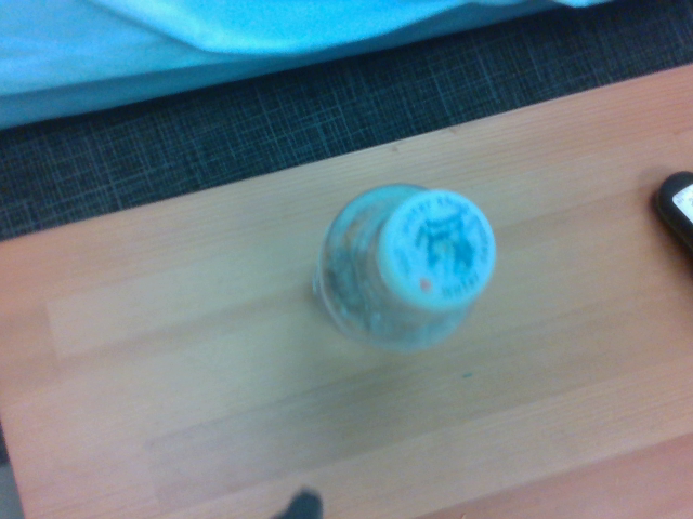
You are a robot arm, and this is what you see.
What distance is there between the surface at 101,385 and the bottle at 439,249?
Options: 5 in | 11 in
11 in

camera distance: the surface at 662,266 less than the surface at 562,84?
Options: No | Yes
Yes

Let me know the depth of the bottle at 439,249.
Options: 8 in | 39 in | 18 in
8 in

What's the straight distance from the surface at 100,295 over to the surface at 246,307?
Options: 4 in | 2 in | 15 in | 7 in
4 in

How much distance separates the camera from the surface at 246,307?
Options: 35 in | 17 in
17 in

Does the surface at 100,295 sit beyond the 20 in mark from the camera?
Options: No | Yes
No

